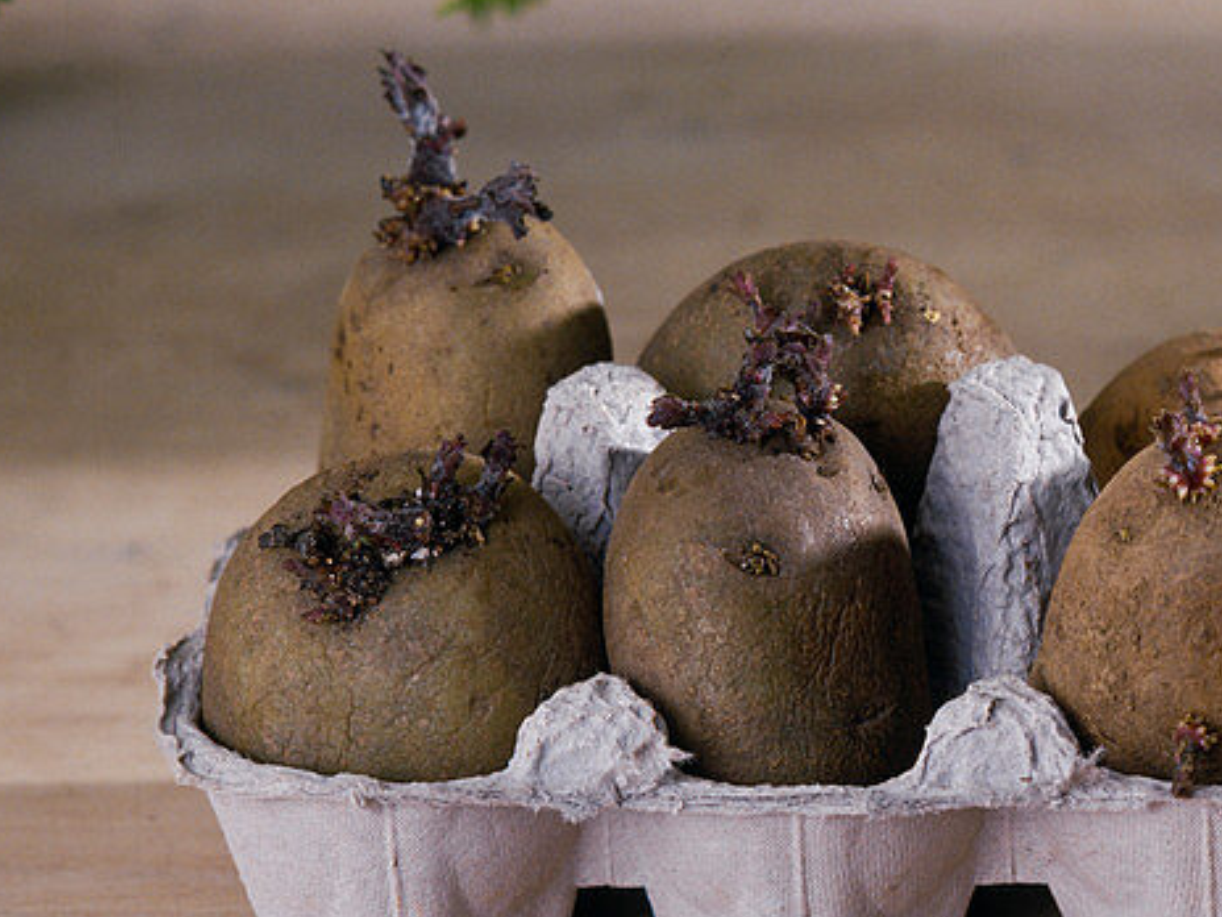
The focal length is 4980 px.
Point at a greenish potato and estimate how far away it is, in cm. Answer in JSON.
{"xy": [398, 641], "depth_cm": 60.5}
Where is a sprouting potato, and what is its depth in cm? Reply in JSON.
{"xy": [767, 581], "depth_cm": 60.7}
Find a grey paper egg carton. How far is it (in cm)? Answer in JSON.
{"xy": [1157, 844], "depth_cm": 61.6}
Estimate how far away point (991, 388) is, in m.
0.638
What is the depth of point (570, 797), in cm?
60.4
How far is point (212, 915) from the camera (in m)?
0.654
